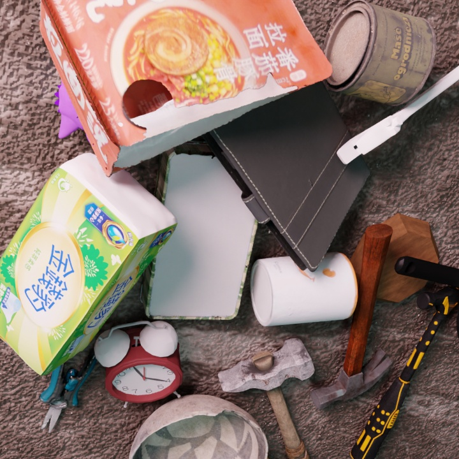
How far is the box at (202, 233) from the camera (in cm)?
65.0
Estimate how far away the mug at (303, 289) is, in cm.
70.1
